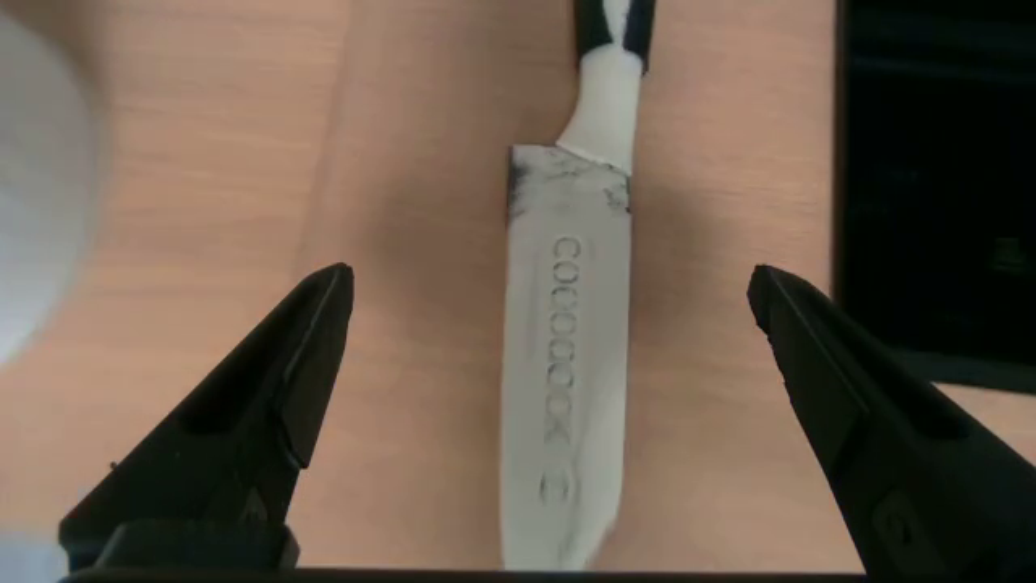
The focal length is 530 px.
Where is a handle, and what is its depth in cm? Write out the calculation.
Position in the image: (627, 23)
Opposite edges: (577, 36), (651, 36)
Size in the image = 651 - 577 = 74 px
Real size ~ 2.8 cm
Distance from the camera = focal length * real size / size in the image = 530 * 2.8 / 74 = 20.1 cm
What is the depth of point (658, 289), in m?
0.20
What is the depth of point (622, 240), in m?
0.18
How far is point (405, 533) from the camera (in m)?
0.18
